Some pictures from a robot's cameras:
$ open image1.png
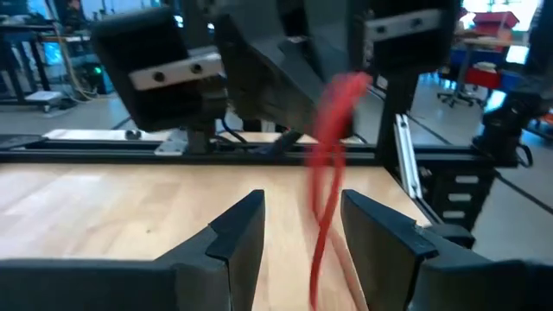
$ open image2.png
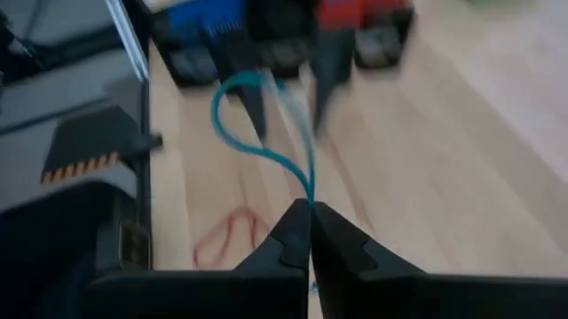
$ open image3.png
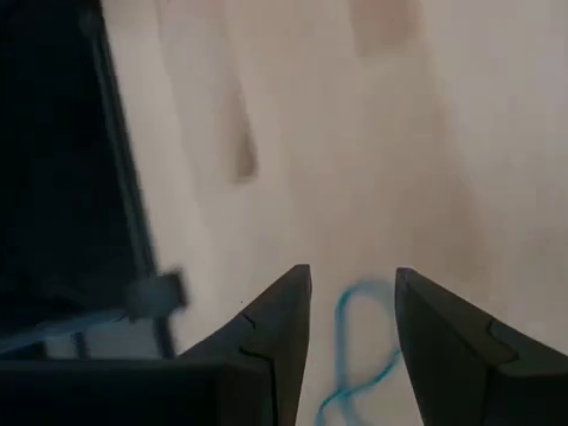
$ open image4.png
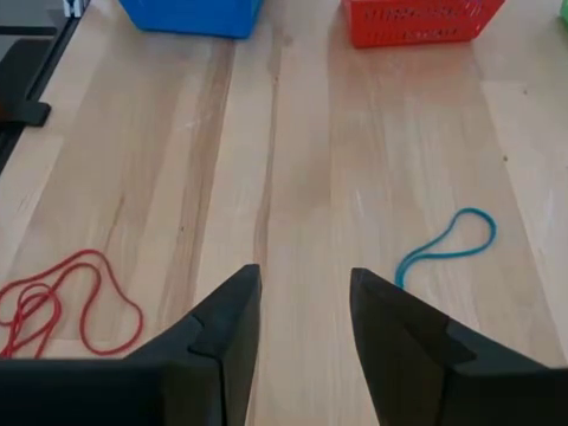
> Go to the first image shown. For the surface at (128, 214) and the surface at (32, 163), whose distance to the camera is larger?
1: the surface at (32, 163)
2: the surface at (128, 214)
1
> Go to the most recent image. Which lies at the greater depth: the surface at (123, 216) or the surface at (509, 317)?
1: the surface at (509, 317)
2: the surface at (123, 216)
2
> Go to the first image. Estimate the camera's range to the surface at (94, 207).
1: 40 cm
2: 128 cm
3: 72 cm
1
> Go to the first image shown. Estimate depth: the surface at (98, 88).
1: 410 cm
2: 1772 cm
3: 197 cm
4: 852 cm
1
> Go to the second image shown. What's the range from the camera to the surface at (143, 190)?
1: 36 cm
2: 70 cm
1
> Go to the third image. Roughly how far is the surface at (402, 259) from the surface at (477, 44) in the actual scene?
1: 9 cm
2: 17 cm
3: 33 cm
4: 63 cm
1
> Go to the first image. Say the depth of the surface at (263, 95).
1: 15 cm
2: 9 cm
1
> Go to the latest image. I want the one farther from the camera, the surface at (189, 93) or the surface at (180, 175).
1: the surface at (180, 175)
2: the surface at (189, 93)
2
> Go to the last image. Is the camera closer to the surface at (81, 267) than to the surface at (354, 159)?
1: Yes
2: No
1
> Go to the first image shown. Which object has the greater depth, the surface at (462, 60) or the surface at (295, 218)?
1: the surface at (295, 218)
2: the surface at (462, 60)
2
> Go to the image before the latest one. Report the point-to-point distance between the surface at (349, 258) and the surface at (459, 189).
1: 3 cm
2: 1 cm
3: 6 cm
3
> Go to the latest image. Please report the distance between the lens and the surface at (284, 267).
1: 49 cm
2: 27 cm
2
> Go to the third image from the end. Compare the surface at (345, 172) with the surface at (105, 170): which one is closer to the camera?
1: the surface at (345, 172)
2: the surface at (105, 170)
1
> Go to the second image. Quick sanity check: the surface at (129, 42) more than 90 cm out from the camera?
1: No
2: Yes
1
